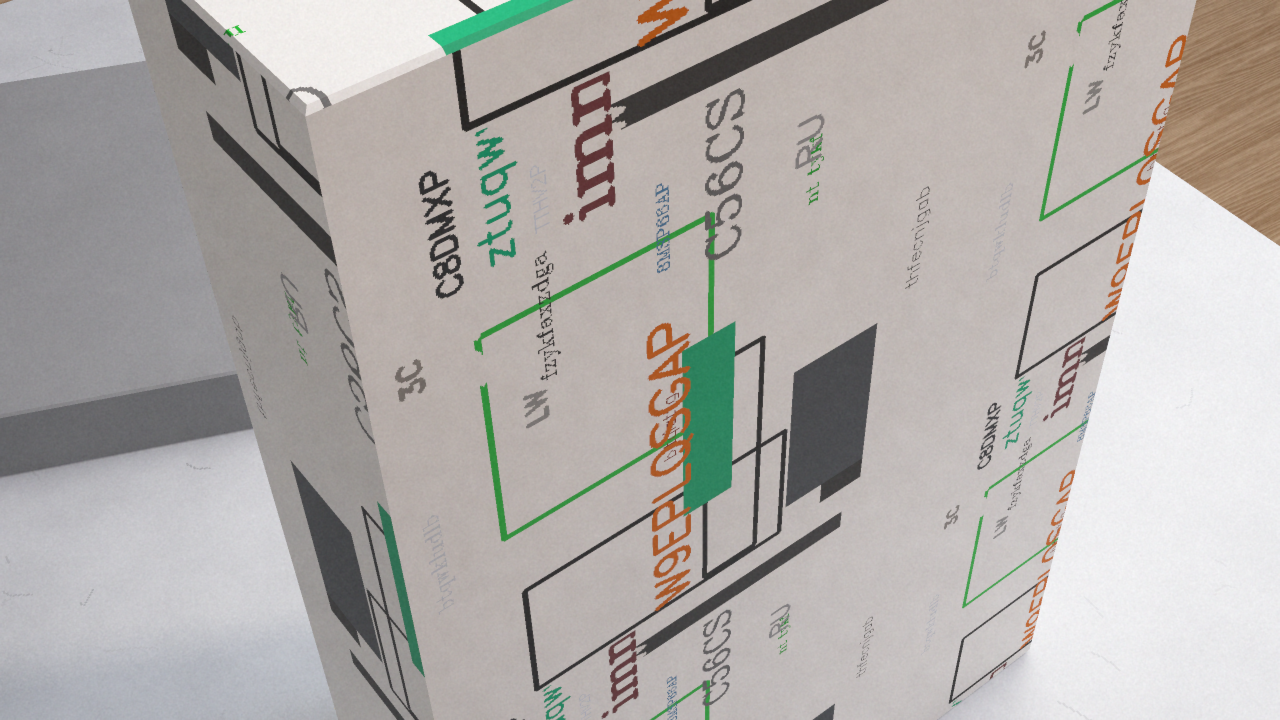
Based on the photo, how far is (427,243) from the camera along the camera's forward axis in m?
0.20

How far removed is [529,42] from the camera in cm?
19.0

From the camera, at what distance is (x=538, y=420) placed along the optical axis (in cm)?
23.3

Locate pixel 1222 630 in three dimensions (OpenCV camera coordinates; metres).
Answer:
(0.159, 0.074, 0.433)

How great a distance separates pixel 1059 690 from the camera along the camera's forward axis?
42.0cm

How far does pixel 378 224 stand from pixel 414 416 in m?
0.03

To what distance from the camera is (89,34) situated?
0.66m

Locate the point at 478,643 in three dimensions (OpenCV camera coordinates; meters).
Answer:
(-0.026, 0.046, 0.257)

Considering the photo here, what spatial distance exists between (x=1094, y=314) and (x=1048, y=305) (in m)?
0.02

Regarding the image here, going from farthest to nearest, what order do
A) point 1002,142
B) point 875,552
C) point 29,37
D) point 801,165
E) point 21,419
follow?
1. point 29,37
2. point 21,419
3. point 875,552
4. point 1002,142
5. point 801,165

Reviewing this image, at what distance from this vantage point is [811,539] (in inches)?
12.22

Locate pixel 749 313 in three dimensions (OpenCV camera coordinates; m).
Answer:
(0.017, -0.007, 0.252)

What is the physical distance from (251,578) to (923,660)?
0.633 feet

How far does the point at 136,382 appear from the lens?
475 millimetres

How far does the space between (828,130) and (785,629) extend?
126 millimetres

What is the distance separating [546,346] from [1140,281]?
0.36 m

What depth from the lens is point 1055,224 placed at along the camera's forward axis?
0.30m

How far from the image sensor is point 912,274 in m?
0.28

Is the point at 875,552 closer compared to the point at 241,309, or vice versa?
the point at 241,309

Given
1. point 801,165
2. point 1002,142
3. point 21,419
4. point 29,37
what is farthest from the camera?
point 29,37

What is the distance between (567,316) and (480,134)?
0.04 m

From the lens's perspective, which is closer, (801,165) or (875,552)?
(801,165)
